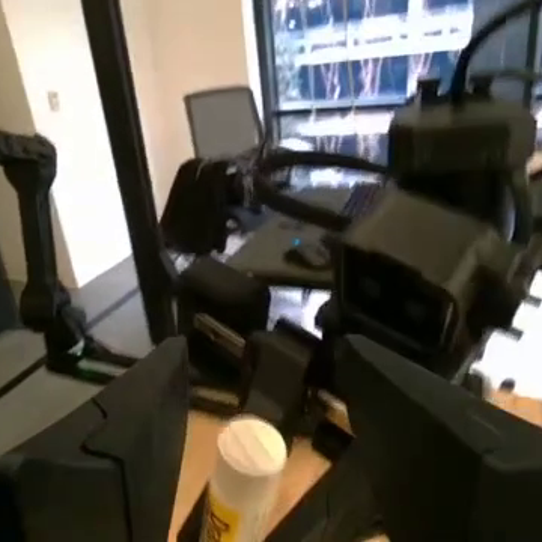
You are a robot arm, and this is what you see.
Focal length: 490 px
Checking: how far is the frosted white bottle near (252, 449) from my camera right now?
(a) 7.6 in
(b) 5.2 in

(b) 5.2 in

The gripper should point straight at the frosted white bottle near (252, 449). How far must it move in each in-plane direction?
(a) 0.1 in left and 1.4 in up
(b) 0.1 in left and 1.4 in down

(b) 0.1 in left and 1.4 in down

